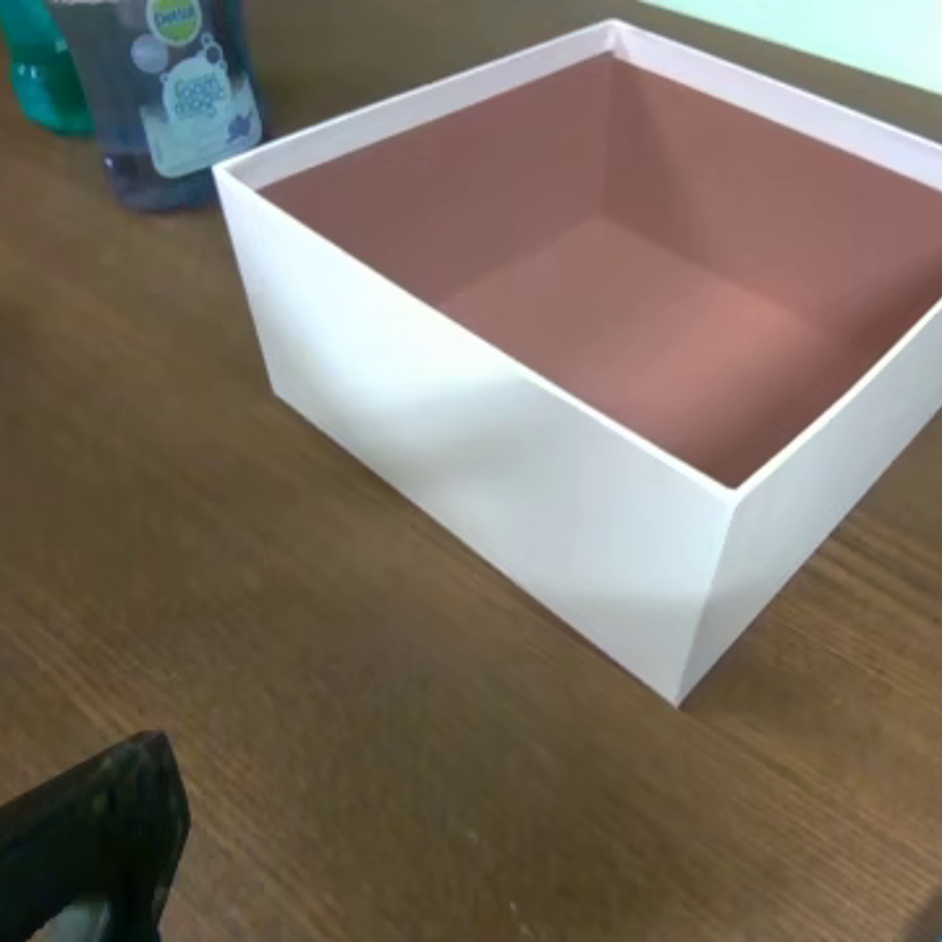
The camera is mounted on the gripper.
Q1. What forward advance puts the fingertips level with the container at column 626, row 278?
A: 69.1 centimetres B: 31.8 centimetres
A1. B

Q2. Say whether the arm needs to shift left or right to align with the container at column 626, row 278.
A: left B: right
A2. B

